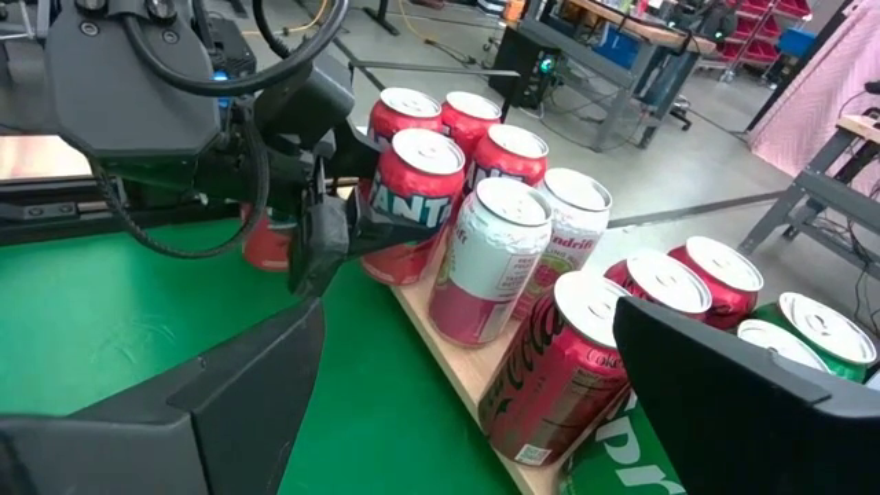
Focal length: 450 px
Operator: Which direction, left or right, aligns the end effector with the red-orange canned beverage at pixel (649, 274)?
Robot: Right.
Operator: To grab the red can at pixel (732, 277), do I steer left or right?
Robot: Right.
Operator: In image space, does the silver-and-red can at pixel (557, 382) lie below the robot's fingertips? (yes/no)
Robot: Yes.
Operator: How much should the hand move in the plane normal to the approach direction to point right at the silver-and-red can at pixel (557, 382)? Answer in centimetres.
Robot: Right by 5.2cm and down by 9.4cm.
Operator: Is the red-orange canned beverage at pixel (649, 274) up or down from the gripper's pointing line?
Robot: Down.
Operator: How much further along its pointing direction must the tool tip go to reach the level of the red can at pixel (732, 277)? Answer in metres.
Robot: 0.176m.
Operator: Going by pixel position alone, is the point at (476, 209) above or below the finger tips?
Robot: Above.
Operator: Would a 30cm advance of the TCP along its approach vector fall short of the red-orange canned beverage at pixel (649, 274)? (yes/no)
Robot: No.
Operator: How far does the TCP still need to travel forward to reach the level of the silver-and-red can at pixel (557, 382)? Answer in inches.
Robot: 3.9in.
